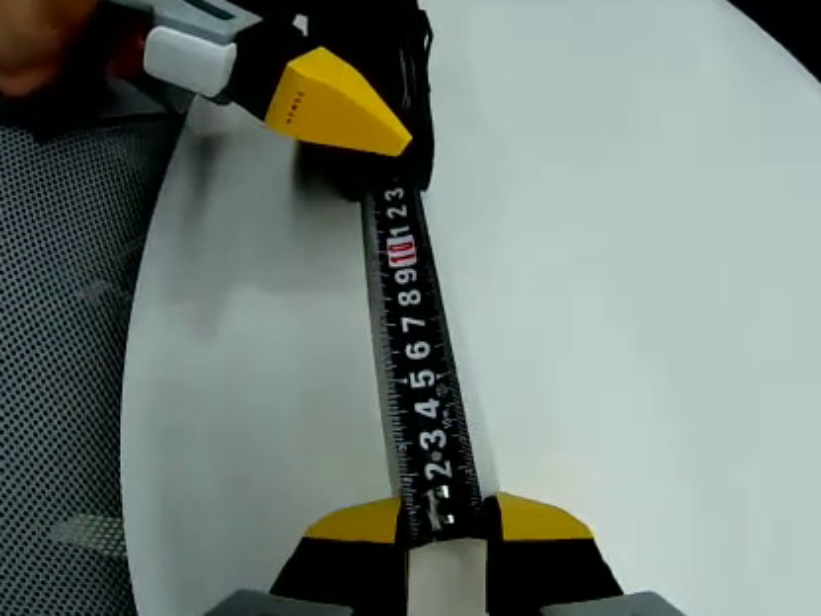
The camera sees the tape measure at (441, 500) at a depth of 10.6 cm.
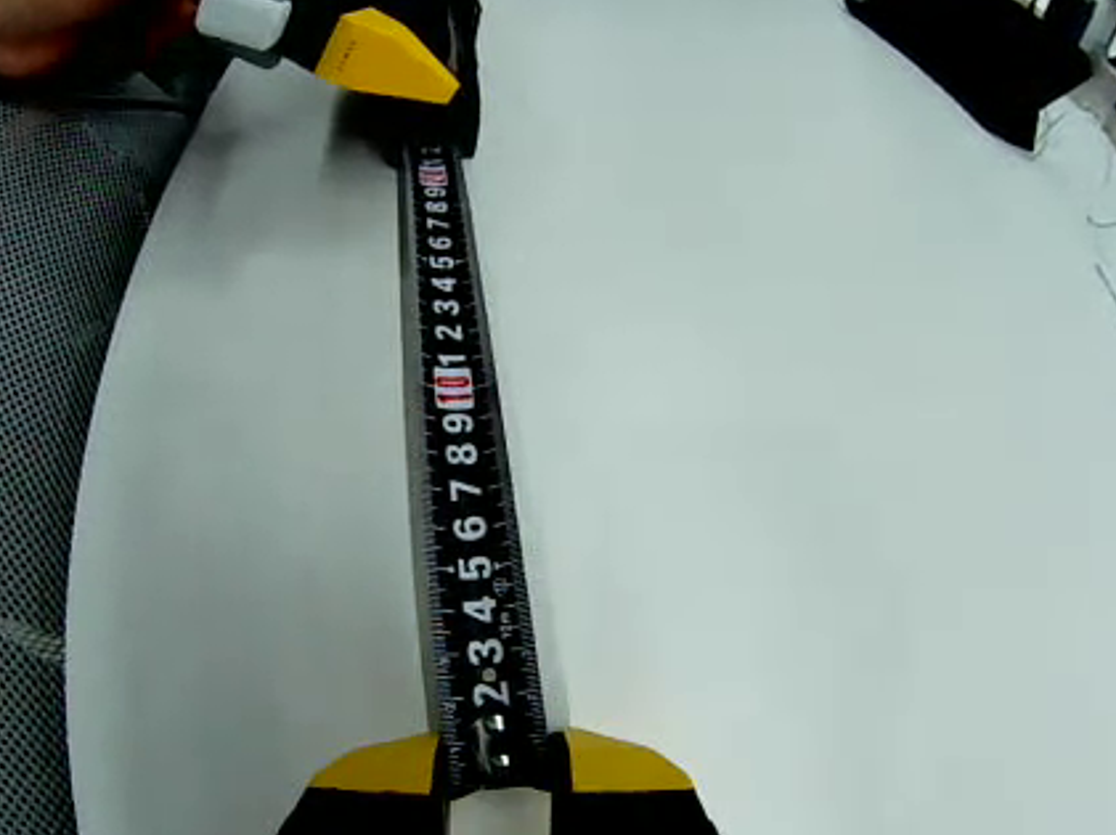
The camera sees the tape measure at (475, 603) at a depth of 12.0 cm.
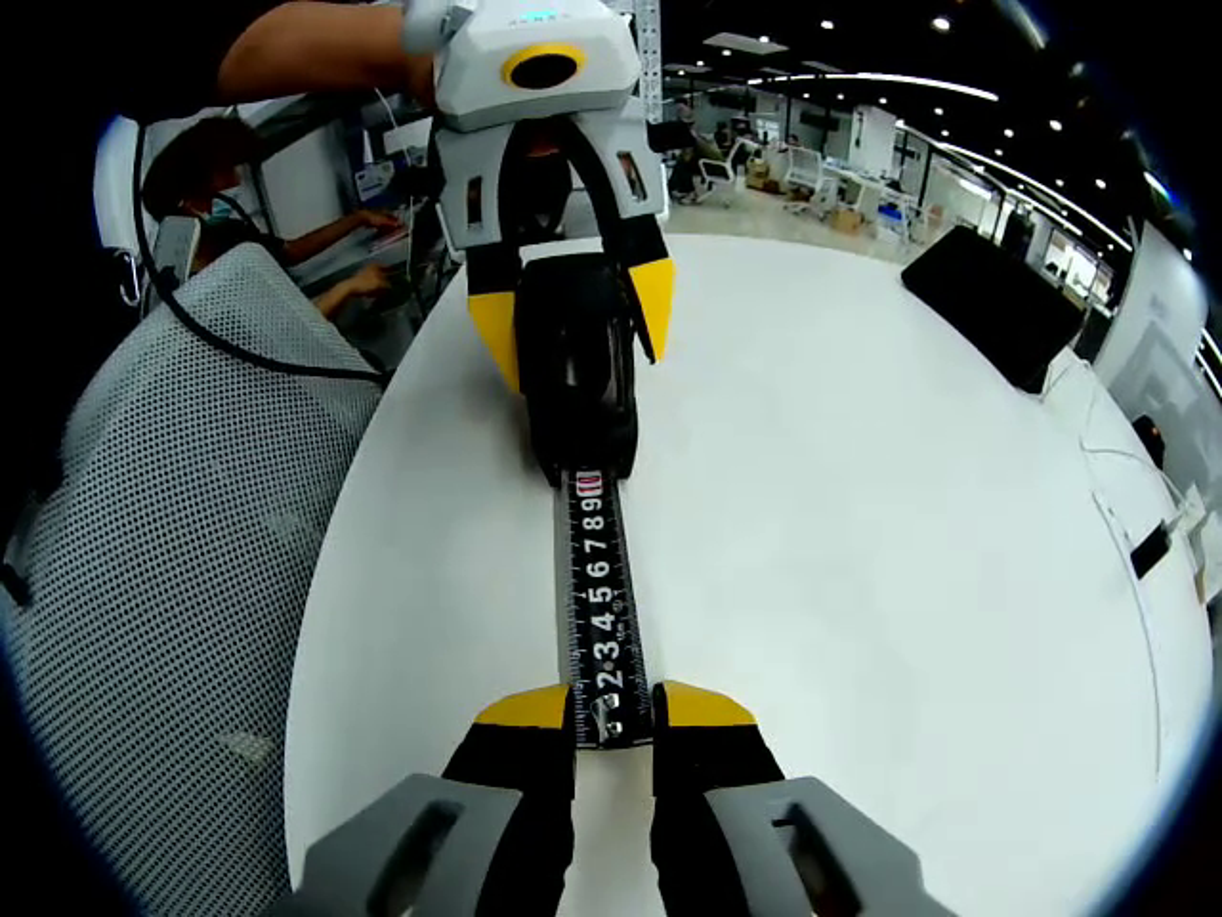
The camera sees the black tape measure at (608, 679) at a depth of 11.6 cm.
